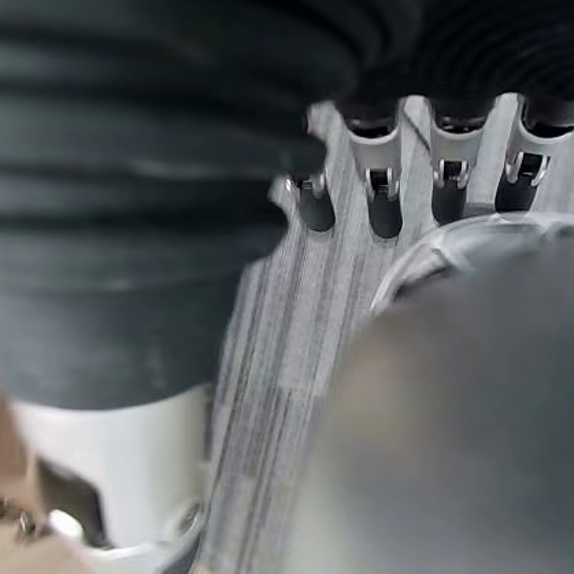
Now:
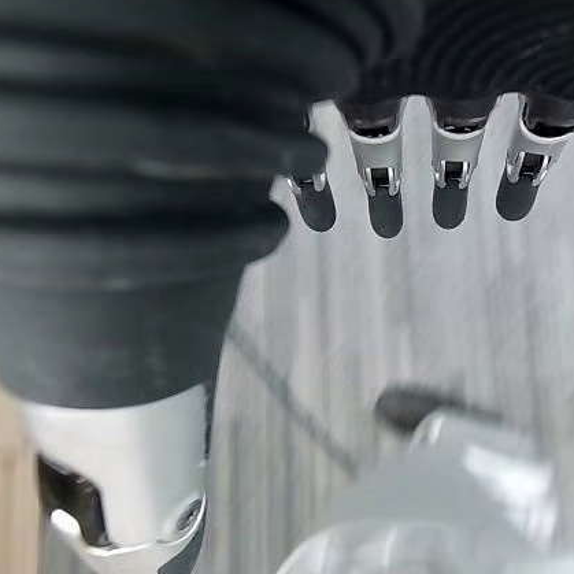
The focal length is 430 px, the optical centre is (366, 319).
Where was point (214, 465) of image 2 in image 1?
[329, 305]
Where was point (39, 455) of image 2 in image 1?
on the gripper
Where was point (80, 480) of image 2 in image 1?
on the gripper
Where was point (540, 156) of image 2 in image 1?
on the gripper
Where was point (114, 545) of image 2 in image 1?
on the gripper
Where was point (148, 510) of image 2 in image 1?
on the gripper
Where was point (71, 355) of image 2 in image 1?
on the gripper
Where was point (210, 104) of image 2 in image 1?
on the gripper
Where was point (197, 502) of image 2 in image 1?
on the gripper
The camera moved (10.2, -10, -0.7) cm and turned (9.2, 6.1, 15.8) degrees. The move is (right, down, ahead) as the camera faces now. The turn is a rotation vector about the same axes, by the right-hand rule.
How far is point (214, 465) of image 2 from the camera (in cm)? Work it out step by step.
Match in image 1: (329, 305)
Lens distortion: small
Without the rotation = (329, 305) rotated by (-9.2, -6.1, -15.8) degrees = (289, 391)
Shift in x = 289 - 214 = 75 px
Pixels from centre = 289 - 366 = -77 px
Depth = (focal length * move right - pixels from centre * move ahead) / shift = (430 * 10.2 - (-77) * (-0.7)) / 75 = (4386 - 53.9) / 75 = 4332.1 / 75 = 57.8 cm
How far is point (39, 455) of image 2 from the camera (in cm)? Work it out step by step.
Match in image 1: it moves with the camera, so can't triangulate
Depth ≈ 7.2 cm
